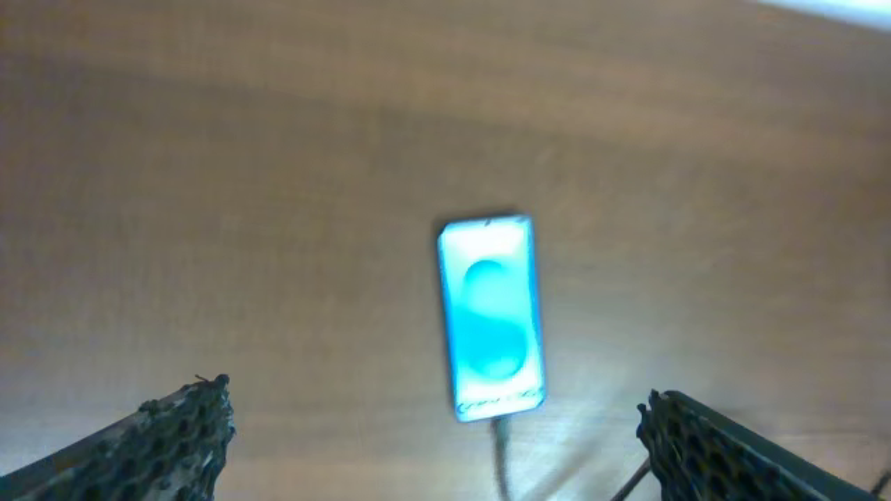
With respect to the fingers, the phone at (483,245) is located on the right.
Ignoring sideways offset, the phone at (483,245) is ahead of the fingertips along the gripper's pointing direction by 25.0 cm.
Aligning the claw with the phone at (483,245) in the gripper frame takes 3.0 cm to the right and 8.0 cm down.
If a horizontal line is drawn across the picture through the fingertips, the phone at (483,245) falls above it.
